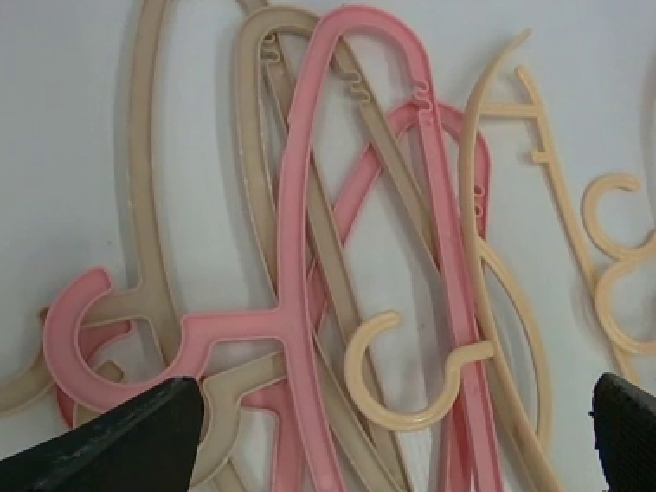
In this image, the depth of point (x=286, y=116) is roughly 0.418 m.
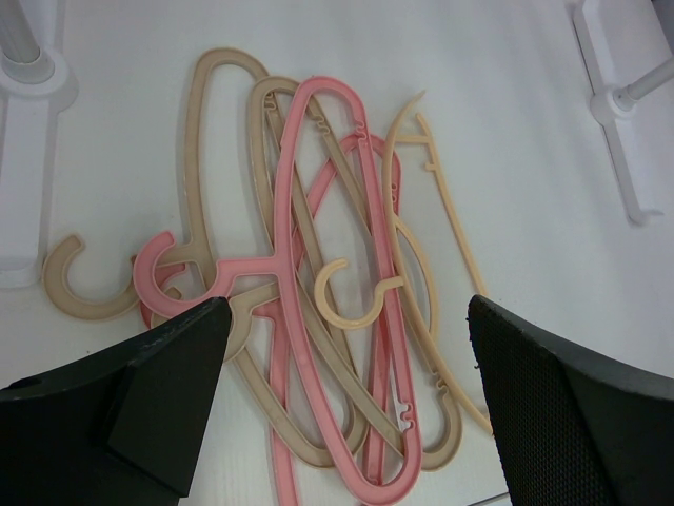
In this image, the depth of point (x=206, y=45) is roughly 0.428 m.
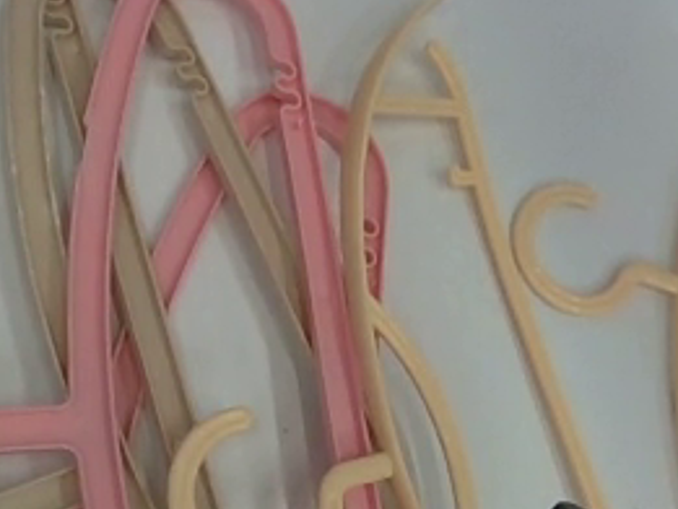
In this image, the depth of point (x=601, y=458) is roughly 0.460 m.
